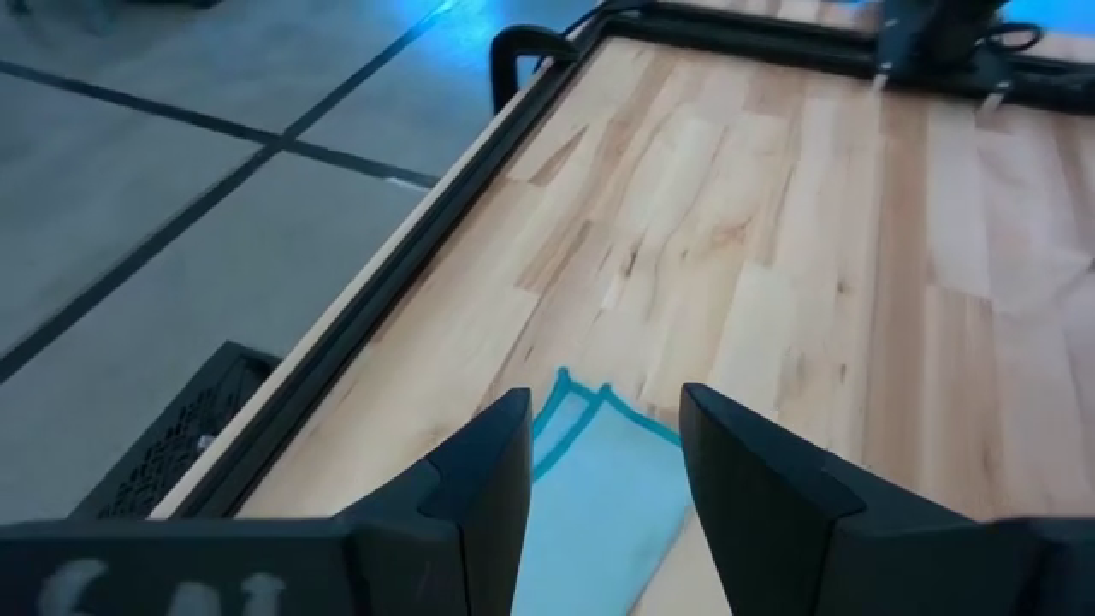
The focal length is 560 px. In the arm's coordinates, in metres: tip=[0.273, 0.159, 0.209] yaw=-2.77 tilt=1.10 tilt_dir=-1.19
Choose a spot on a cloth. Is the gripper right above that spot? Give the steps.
Cloth: at (597, 497)
Going straight down, the gripper lands: below the picture
Error right in the picture ≈ 0.008 m
Error up in the picture ≈ 0.073 m
Picture right, in the arm's axes = (cos(yaw), sin(yaw)) = (cos(-2.77), sin(-2.77)) = (-0.932, -0.363)
Picture up, in the arm's axes = (-sin(yaw), cos(yaw)) = (0.363, -0.932)
Move = error right × picture right + error up × picture up = 0.008 × (-0.932, -0.363) + 0.073 × (0.363, -0.932) = (0.019, -0.071) m
Goal = tip + move = (0.273, 0.159) + (0.019, -0.071) = (0.292, 0.088) m
Length of the move = √(0.019² + (-0.071)²) = 0.073 m
Lined up (within 0.02 m)? 0.073 ≥ 0.02, so no
